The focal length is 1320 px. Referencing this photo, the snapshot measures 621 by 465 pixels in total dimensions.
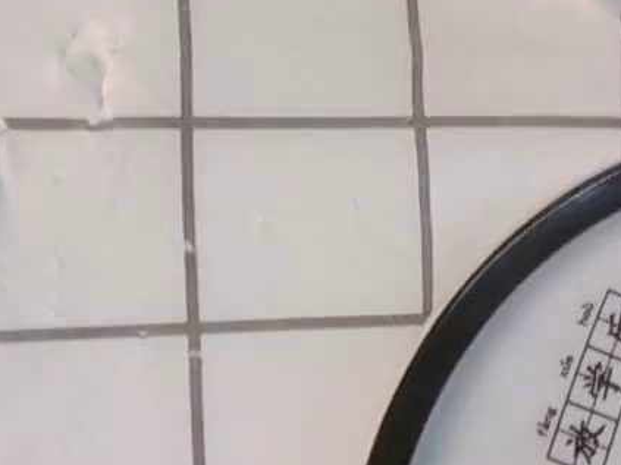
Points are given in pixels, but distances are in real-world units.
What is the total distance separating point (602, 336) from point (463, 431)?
1.42 inches

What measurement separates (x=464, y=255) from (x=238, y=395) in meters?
0.054

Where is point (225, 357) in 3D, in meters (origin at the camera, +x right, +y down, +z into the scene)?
(-0.016, 0.024, 0.252)

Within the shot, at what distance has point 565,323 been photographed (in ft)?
0.873

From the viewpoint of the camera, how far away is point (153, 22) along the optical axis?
25.6cm

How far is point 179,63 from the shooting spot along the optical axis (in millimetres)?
256

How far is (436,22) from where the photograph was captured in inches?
10.75

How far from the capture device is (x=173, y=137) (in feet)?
0.834

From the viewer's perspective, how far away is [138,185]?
0.824 feet

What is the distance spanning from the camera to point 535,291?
263 millimetres

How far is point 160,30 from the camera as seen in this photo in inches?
10.08

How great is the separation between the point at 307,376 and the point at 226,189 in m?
0.039

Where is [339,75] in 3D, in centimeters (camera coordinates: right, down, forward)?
(0.6, -3.1, 26.6)

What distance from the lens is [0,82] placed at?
0.807 feet

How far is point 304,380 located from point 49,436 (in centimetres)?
5.0

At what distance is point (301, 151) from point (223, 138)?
16 mm

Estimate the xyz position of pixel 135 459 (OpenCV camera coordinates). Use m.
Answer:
(-0.033, 0.043, 0.245)

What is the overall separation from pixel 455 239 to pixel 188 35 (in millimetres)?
67
